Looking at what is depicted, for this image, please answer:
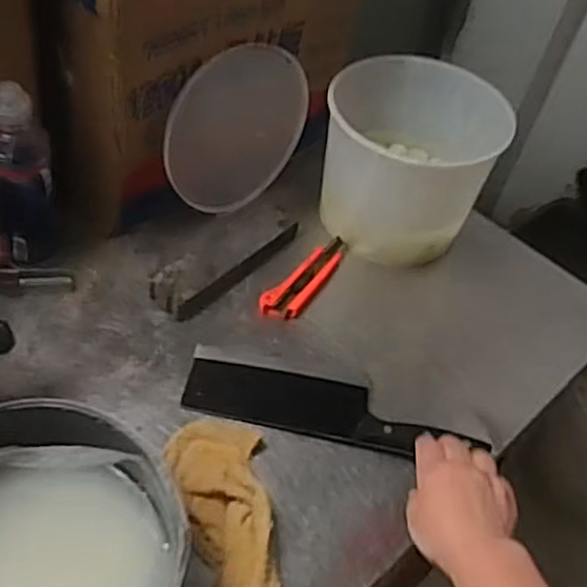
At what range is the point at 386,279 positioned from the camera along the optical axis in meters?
0.903

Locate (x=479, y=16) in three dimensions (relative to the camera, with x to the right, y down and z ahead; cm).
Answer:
(43.0, -64.3, 166.5)

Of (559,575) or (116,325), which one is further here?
(559,575)

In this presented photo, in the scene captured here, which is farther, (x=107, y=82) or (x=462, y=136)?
(x=462, y=136)

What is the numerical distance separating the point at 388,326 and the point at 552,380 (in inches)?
7.08

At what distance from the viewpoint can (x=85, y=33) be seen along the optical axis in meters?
0.694

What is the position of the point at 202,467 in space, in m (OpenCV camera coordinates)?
(-0.084, 0.156, 0.678)

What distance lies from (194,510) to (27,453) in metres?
0.155

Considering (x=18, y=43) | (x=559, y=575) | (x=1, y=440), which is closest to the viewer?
(x=1, y=440)

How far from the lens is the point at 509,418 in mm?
756

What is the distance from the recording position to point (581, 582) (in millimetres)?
1611

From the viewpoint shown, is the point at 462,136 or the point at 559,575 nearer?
the point at 462,136

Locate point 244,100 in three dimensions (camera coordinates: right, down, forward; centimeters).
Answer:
(-5.9, -23.3, 85.5)

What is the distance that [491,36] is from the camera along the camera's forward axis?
65.81 inches

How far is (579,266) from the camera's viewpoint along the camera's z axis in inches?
76.11

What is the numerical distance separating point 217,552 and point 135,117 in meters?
0.434

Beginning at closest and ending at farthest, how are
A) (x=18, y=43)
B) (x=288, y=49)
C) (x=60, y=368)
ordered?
(x=18, y=43) < (x=60, y=368) < (x=288, y=49)

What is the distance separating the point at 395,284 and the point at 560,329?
0.192 meters

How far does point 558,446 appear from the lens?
1513mm

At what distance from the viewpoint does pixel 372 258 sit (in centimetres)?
89.8

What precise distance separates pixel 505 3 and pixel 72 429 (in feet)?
4.678

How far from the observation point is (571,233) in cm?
192.1

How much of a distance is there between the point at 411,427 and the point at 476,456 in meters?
0.107
